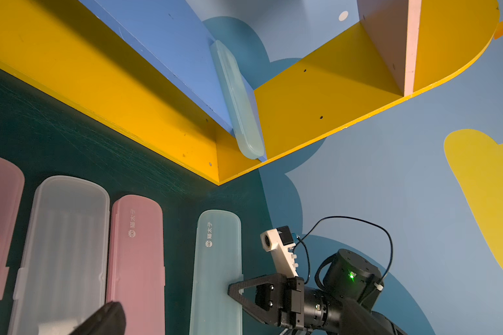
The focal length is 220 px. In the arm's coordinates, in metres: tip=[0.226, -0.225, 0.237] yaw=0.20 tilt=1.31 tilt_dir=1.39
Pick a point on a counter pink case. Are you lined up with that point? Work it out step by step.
Counter pink case: pixel (136, 280)
Spot straight below the gripper: (35, 331)
Error right in the image ≈ 0.086 m
Error up in the image ≈ 0.057 m
Image right, in the arm's axes = (cos(yaw), sin(yaw)) = (cos(0.20), sin(0.20)) = (0.980, 0.199)
Image up, in the arm's axes = (-sin(yaw), cos(yaw)) = (-0.199, 0.980)
Move = error right * image right + error up * image up = 0.086 * (0.980, 0.199) + 0.057 * (-0.199, 0.980) = (0.073, 0.073) m
New position = tip + move = (0.226, -0.225) + (0.073, 0.073) = (0.299, -0.152) m
Distance to move = sqrt(0.073^2 + 0.073^2) = 0.103 m
Lined up (within 0.02 m)? 0.103 >= 0.02, so no
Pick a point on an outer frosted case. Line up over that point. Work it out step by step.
Outer frosted case: pixel (59, 280)
Spot straight below the gripper: (35, 331)
Error right in the image ≈ 0.002 m
Error up in the image ≈ 0.040 m
Image right, in the arm's axes = (cos(yaw), sin(yaw)) = (cos(0.20), sin(0.20)) = (0.980, 0.199)
Image up, in the arm's axes = (-sin(yaw), cos(yaw)) = (-0.199, 0.980)
Move = error right * image right + error up * image up = 0.002 * (0.980, 0.199) + 0.040 * (-0.199, 0.980) = (-0.006, 0.040) m
New position = tip + move = (0.226, -0.225) + (-0.006, 0.040) = (0.220, -0.185) m
Distance to move = sqrt((-0.006)^2 + 0.040^2) = 0.040 m
Lined up to begin with (within 0.02 m)? 0.040 >= 0.02, so no
